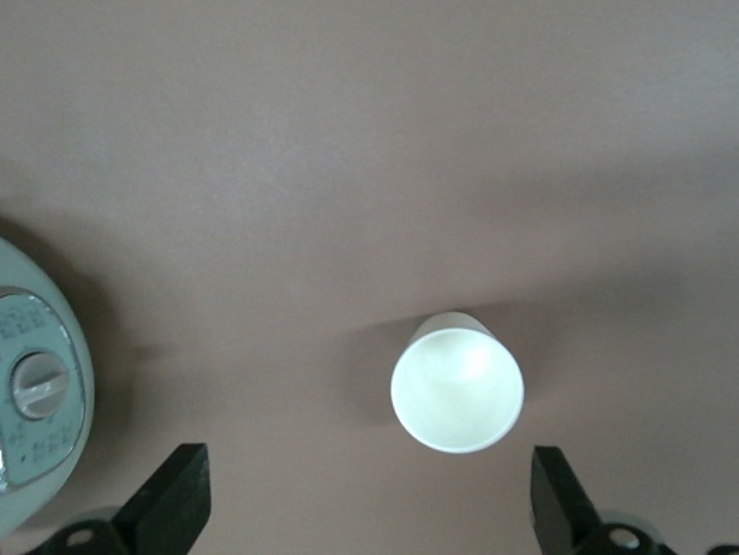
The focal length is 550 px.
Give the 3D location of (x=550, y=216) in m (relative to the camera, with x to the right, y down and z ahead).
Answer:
(0.127, -0.043, 0.376)

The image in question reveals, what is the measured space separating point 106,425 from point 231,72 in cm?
28.6

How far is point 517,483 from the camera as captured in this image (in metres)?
0.41

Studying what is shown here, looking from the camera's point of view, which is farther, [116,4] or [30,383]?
[116,4]

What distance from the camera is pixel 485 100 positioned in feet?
1.20

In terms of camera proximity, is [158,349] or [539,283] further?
[158,349]

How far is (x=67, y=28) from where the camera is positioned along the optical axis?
1.274ft

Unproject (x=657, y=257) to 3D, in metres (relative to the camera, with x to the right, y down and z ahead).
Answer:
(0.203, -0.014, 0.373)

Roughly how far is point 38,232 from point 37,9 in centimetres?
15.6

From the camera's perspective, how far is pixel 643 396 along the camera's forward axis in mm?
391

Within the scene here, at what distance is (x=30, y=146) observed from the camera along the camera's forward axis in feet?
1.33

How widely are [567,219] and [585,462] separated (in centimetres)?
18.5

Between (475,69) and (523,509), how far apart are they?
328 millimetres

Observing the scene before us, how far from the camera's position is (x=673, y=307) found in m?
0.38

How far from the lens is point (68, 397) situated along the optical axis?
36.6 cm

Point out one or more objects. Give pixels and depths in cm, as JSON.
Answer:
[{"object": "brown table", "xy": [414, 92], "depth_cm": 37.1}, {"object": "white cup", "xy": [457, 383], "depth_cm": 38.9}, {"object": "grey cooker", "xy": [13, 389], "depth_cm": 32.8}]

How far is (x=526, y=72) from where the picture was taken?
361mm
